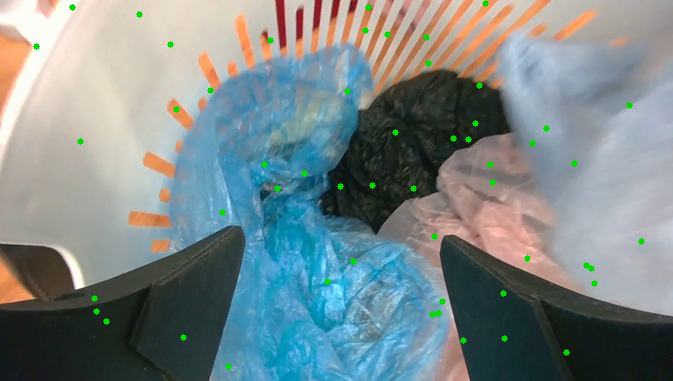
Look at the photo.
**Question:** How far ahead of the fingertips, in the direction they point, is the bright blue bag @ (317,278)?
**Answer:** 1.1 in

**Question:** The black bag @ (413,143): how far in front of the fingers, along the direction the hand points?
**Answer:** 6.7 in

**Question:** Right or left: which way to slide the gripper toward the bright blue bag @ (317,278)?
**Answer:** left

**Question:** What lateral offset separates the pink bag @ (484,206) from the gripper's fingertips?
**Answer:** 4.6 in right

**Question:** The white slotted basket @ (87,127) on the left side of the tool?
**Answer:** yes

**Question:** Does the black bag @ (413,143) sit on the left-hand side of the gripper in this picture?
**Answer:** no

